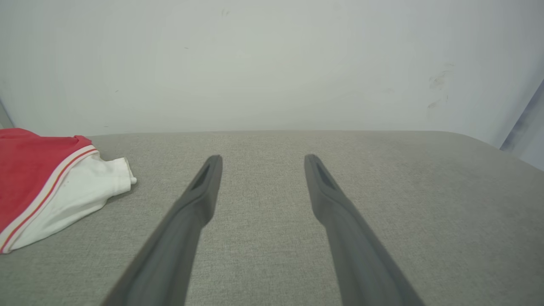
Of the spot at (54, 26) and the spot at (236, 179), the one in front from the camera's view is the spot at (236, 179).
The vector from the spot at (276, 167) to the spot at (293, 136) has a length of 14.2cm.
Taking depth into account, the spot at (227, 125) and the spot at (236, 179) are 39.3cm apart.
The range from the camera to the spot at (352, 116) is 72.8cm.
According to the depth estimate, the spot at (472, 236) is 24.8cm from the camera.
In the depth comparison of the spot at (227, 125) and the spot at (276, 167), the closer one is the spot at (276, 167).
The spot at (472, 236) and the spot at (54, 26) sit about 93.6cm from each other.
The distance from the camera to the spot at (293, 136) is 47.0cm.
